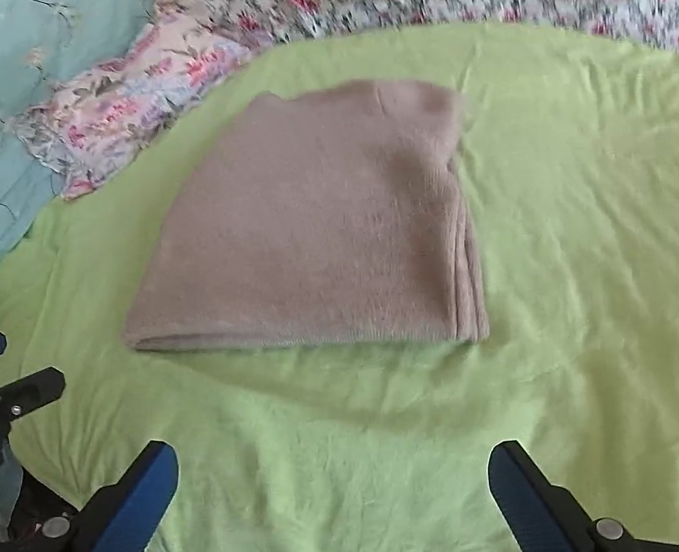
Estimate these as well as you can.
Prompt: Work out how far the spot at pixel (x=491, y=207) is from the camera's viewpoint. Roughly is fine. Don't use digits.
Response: twenty-eight centimetres

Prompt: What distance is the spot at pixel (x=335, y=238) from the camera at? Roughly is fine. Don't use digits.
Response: twenty-four centimetres

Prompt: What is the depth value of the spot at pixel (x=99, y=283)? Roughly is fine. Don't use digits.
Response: thirty-seven centimetres

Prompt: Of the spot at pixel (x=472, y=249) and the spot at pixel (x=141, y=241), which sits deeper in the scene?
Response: the spot at pixel (x=141, y=241)

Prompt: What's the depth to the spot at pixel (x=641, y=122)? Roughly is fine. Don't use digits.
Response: thirty-one centimetres

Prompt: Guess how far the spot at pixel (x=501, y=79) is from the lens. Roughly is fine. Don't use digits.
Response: forty centimetres

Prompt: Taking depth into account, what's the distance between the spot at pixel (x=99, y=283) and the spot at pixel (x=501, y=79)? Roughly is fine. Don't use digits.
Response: fifty centimetres

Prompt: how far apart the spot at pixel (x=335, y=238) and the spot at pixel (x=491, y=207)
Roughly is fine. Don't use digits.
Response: thirteen centimetres

